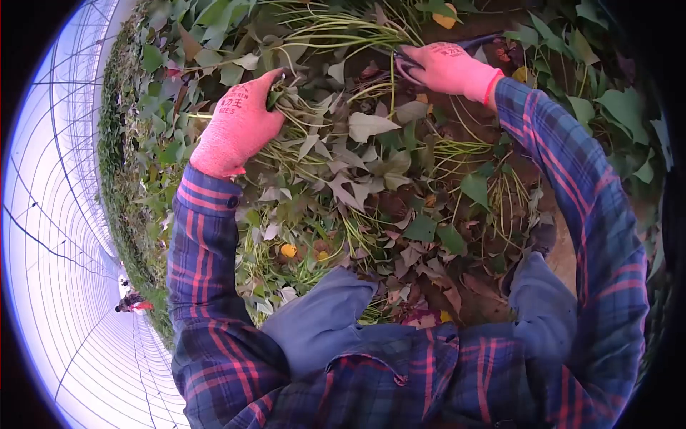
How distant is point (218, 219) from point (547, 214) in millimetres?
576

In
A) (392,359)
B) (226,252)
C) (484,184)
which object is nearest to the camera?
(392,359)

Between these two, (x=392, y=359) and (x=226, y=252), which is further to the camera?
(x=226, y=252)

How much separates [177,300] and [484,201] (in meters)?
0.448

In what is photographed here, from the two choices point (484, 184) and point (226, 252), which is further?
point (484, 184)

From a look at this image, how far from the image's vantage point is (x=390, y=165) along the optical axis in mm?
309

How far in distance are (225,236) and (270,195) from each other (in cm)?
25.2

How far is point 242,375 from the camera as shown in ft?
0.527

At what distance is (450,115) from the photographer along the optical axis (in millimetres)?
348

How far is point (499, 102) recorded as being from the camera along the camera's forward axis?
18.3 cm

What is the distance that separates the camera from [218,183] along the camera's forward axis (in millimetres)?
197

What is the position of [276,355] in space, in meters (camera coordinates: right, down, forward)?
(-0.079, 0.159, 0.220)

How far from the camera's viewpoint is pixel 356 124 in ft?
0.934

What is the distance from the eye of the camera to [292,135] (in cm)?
27.4

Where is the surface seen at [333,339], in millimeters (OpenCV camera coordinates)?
(-14, 162, 277)

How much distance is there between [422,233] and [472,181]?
18.8 centimetres

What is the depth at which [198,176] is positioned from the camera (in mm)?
184

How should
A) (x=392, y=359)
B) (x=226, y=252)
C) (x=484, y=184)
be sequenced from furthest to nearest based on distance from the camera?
(x=484, y=184) > (x=226, y=252) > (x=392, y=359)

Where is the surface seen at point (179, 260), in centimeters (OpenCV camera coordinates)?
(-18.8, 4.4, 20.1)

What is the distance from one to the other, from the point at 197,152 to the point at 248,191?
0.199 metres

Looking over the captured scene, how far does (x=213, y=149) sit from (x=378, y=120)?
0.217 m

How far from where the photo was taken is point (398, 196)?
1.634 feet
